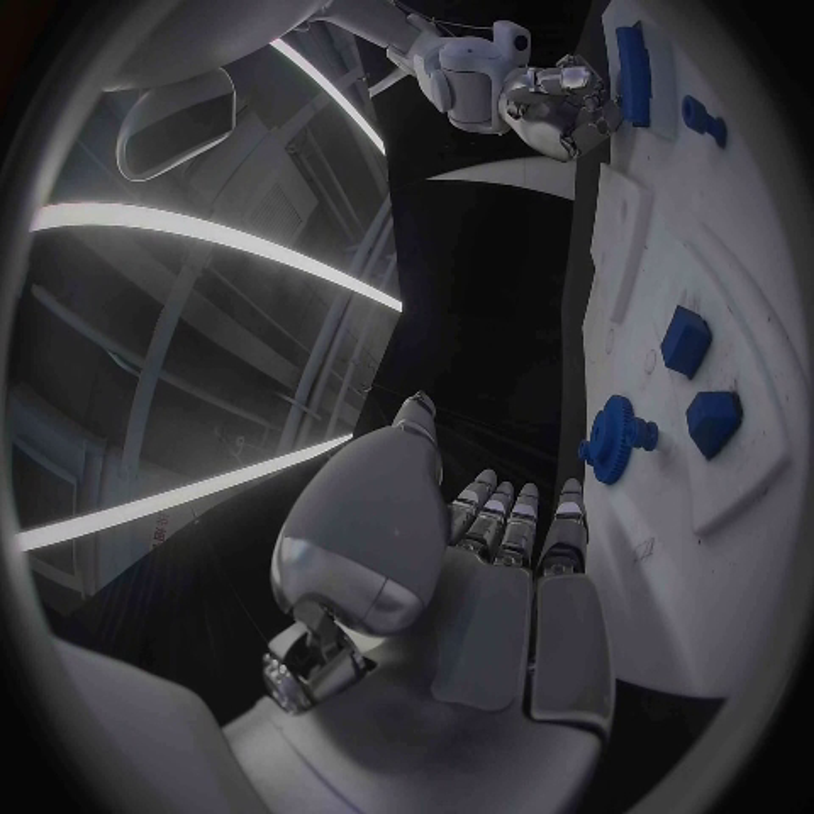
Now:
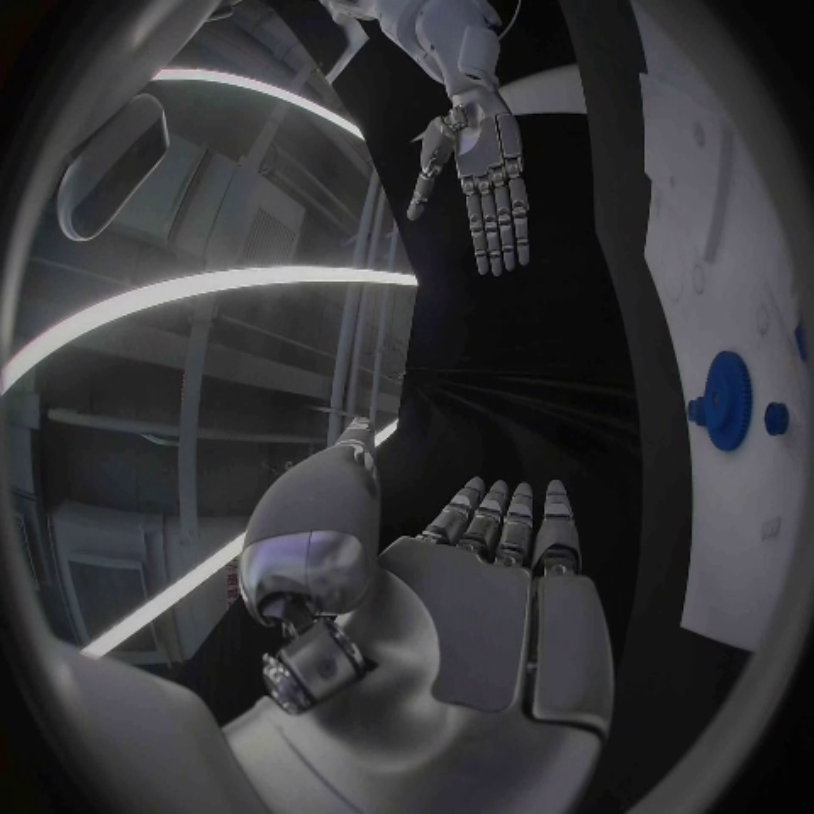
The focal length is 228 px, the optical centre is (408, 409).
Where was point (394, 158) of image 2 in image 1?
[408, 188]
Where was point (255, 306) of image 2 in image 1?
[247, 273]
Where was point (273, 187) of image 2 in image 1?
[295, 168]
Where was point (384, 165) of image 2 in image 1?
[396, 191]
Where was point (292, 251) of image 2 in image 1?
[295, 236]
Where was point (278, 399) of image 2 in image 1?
[246, 372]
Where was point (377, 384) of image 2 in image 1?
[344, 392]
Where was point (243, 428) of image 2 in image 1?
[205, 386]
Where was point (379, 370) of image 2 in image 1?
[348, 381]
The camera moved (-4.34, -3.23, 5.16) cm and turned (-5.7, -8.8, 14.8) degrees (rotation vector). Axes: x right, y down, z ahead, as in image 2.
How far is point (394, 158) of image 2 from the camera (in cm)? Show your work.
Same point in image 1: (408, 188)
Lens distortion: too large to triangulate
Estimated depth ≈ 111.2 cm
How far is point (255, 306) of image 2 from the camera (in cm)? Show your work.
Same point in image 1: (247, 273)
Lens distortion: too large to triangulate
Estimated depth ≈ 189.3 cm
